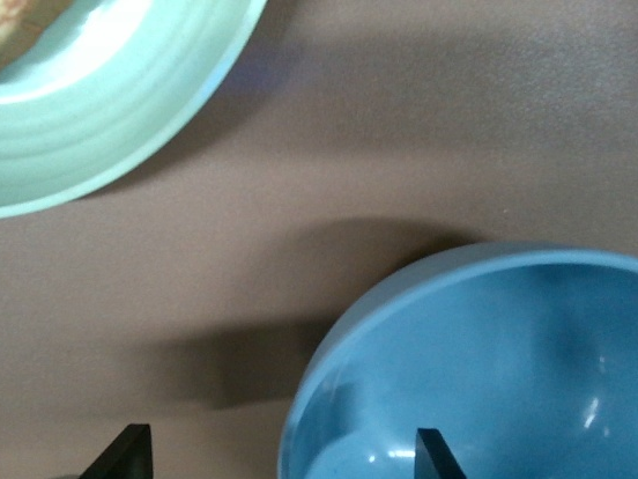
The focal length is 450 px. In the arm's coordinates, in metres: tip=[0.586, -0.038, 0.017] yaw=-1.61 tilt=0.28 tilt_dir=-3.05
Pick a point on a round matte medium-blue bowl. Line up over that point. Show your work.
Round matte medium-blue bowl: at (533, 352)
Going straight down, the gripper lands at: (284, 452)
Error right in the image ≈ 0.094 m
Error up in the image ≈ 0.032 m
Image right, in the arm's axes = (cos(yaw), sin(yaw)) = (cos(-1.61), sin(-1.61)) = (-0.039, -0.999)
Image up, in the arm's axes = (-sin(yaw), cos(yaw)) = (0.999, -0.039)
Move = error right · image right + error up · image up = 0.094 · (-0.039, -0.999) + 0.032 · (0.999, -0.039) = (0.028, -0.095) m
Goal = tip + move = (0.586, -0.038) + (0.028, -0.095) = (0.614, -0.133) m
Distance to move = √(0.028² + (-0.095)²) = 0.099 m
Lined up to begin with (within 0.02 m)? 0.099 ≥ 0.02, so no
